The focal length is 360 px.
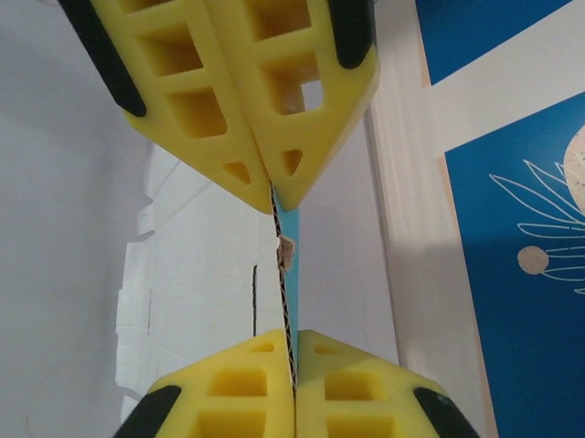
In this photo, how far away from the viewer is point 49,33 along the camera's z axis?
39.1 centimetres

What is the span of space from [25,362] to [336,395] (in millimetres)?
346

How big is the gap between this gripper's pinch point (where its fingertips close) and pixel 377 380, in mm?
30

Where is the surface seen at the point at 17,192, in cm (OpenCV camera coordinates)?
(-25.8, -2.5, 33.6)

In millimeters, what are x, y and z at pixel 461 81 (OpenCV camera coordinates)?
(269, -217, 563)

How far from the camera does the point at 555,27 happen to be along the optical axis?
46.4cm

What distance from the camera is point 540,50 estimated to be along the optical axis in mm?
474

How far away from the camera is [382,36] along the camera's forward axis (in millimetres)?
713

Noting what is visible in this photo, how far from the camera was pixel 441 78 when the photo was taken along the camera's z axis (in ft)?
1.951

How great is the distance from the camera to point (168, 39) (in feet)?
0.220

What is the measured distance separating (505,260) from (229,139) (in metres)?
0.512

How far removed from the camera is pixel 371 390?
0.233 feet

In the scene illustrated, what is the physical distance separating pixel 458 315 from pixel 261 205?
0.528m

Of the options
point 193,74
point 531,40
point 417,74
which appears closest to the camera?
point 193,74

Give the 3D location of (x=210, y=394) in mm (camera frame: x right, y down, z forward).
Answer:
(-14, 31, 63)

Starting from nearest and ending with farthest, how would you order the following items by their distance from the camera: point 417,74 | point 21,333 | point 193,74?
point 193,74 → point 21,333 → point 417,74

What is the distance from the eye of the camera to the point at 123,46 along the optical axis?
6.5cm

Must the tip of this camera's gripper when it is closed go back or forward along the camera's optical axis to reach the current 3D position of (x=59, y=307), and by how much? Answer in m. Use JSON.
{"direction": "forward", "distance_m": 0.238}

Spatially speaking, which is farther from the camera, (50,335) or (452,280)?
(452,280)

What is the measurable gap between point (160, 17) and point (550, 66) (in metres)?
0.564

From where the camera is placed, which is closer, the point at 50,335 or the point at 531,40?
the point at 50,335

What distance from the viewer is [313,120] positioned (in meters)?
0.068

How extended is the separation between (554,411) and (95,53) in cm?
55.8

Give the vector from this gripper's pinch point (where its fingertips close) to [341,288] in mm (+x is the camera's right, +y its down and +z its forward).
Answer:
(75, 72, 447)

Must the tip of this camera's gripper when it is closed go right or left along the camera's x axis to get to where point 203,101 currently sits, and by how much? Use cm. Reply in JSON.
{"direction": "left", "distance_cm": 2.1}

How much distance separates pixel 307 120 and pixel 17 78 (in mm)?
424

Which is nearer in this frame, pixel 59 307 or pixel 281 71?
pixel 281 71
